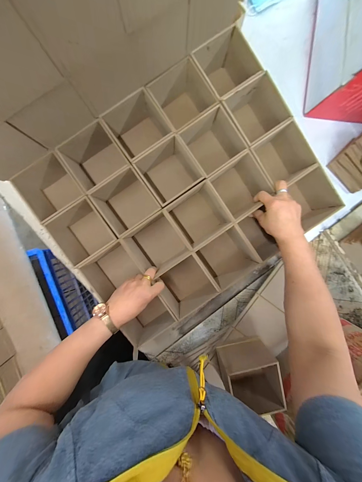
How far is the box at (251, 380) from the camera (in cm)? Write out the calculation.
Endpoints: (242, 340), (261, 415)
Actual size ≈ 18.0 cm
Size in pixels = √((261 − 242)² + (415 − 340)²) = 77 px
Focal length ≈ 190 px
Distance = focal length × actual size / size in pixels = 190 × 18.0 / 77 = 44.4 cm
